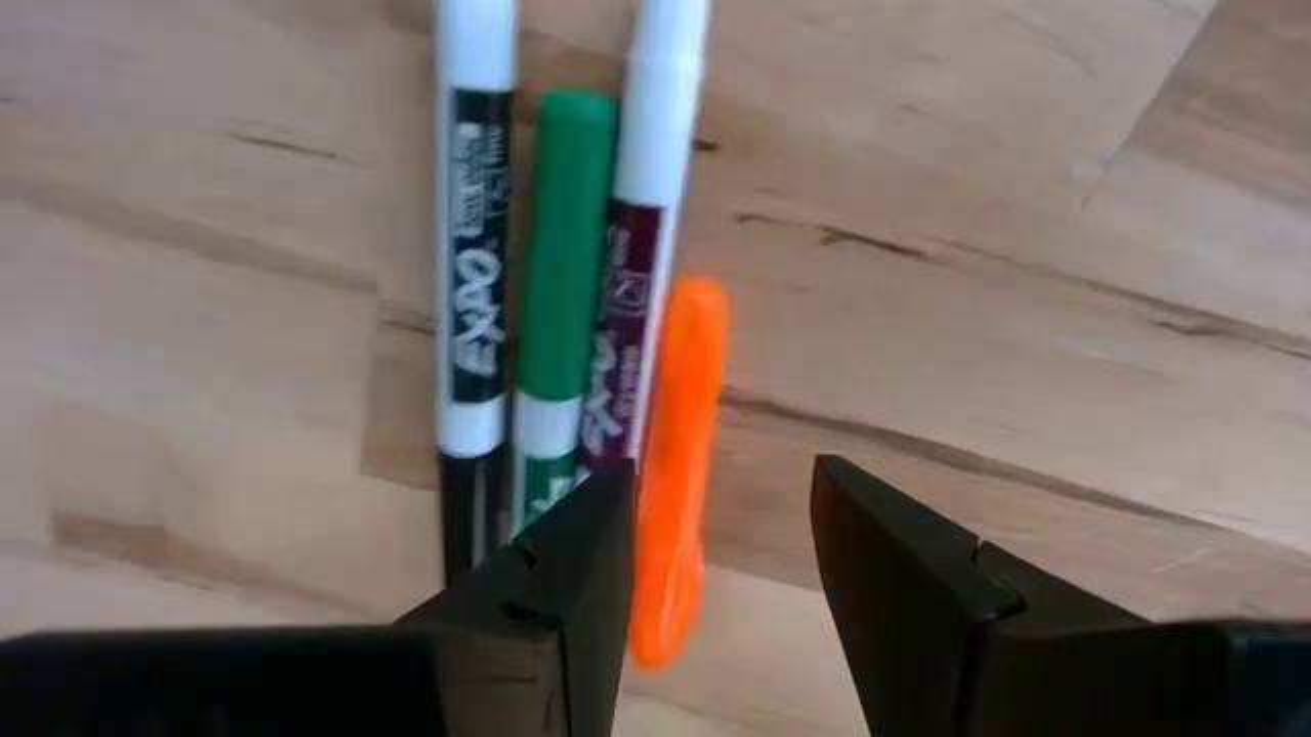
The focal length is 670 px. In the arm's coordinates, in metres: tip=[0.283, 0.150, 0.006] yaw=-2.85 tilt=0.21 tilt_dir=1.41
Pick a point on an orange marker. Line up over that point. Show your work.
Orange marker: pixel (693, 340)
Spot straight below the gripper: (732, 436)
Error right in the picture ≈ -0.007 m
Error up in the picture ≈ 0.021 m
Picture right, in the arm's axes = (cos(yaw), sin(yaw)) = (cos(-2.85), sin(-2.85)) = (-0.958, -0.287)
Picture up, in the arm's axes = (-sin(yaw), cos(yaw)) = (0.287, -0.958)
Move = error right × picture right + error up × picture up = -0.007 × (-0.958, -0.287) + 0.021 × (0.287, -0.958) = (0.013, -0.018) m
Target = tip + move = (0.283, 0.150) + (0.013, -0.018) = (0.296, 0.132) m
Distance to move = √(0.013² + (-0.018)²) = 0.022 m
Lined up before the move (within 0.02 m)? 0.022 ≥ 0.02, so no
